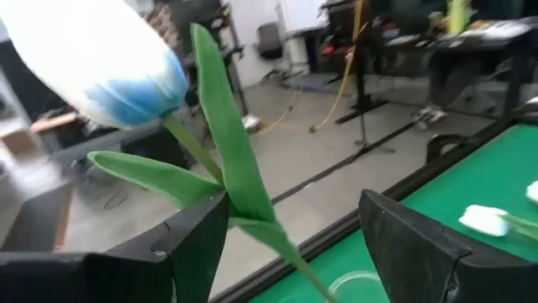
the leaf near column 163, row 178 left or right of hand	Left.
